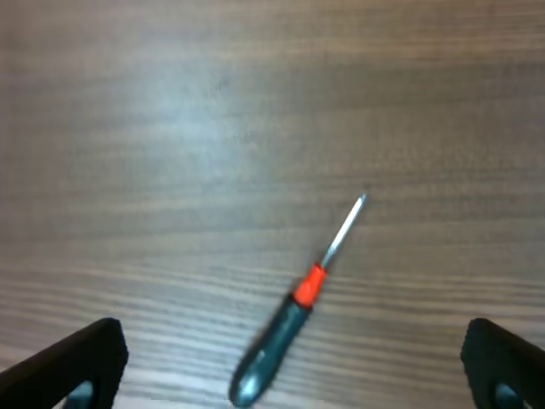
**Question:** How far is the screwdriver seen at (287, 322) from me, looking through this camera?
**Answer:** 20.8 cm

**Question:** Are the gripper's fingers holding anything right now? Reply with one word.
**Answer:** No

**Question:** Depth comparison between the surface at (36, 315) and the surface at (469, 295): which is farther?
**Answer:** The surface at (36, 315)

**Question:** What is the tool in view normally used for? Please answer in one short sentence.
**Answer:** It is normally used for turning screws to tighten or loosen them.

**Question:** How far is the surface at (444, 66) from me, looking through this camera?
**Answer:** 19.4 cm

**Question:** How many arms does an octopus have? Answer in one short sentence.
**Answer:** An octopus has eight arms.

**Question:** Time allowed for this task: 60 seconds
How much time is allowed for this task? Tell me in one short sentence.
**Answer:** The time allowed for this task is 60 seconds.

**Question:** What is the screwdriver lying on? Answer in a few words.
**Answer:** On a wood-grain surface.

